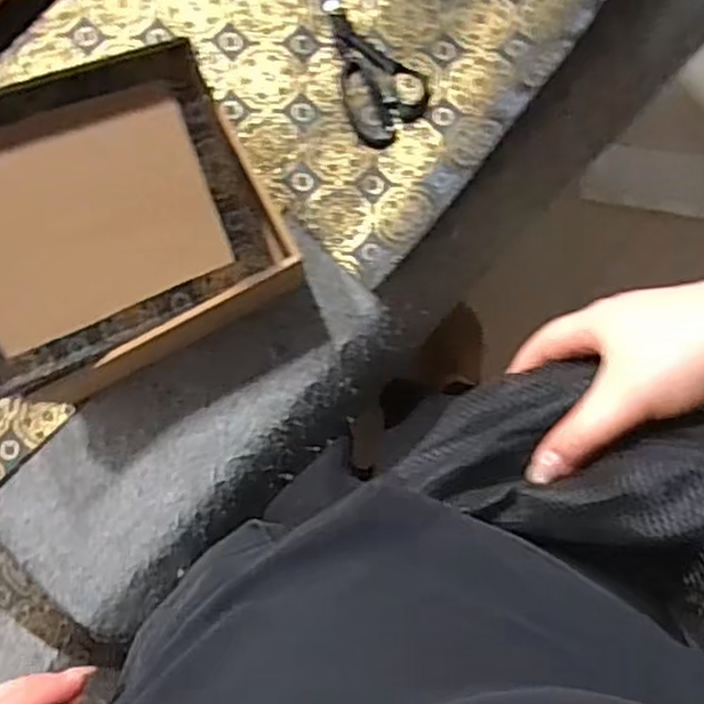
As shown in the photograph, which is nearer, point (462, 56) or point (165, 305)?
point (165, 305)

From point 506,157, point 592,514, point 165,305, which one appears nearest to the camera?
point 592,514

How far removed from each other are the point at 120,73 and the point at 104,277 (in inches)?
6.46

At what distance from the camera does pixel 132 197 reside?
2.186 feet

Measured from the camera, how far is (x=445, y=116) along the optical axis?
75.7cm

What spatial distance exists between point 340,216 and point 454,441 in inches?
15.32

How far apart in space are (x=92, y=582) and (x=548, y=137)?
0.610 metres

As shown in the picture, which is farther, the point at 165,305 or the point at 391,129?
the point at 391,129

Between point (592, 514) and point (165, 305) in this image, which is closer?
point (592, 514)

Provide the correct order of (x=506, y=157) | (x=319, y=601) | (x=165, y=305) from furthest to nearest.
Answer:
(x=506, y=157) > (x=165, y=305) > (x=319, y=601)

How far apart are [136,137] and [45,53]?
0.190m

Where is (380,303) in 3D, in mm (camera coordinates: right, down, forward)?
(27, -46, 749)

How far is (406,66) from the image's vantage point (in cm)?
76.6

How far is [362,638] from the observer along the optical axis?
0.288 m

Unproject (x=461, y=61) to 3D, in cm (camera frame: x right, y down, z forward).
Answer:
(10.6, -27.9, 76.5)

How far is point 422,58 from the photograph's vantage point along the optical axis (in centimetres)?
76.7

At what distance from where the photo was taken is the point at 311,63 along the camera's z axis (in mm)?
768

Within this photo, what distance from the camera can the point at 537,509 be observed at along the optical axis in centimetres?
39.3

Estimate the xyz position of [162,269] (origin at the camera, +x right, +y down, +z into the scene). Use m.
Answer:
(-0.165, -0.072, 0.686)

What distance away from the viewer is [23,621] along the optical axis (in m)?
0.716

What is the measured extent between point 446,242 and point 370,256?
0.079 m

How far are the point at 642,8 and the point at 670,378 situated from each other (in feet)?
1.780

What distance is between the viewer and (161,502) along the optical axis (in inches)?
28.75
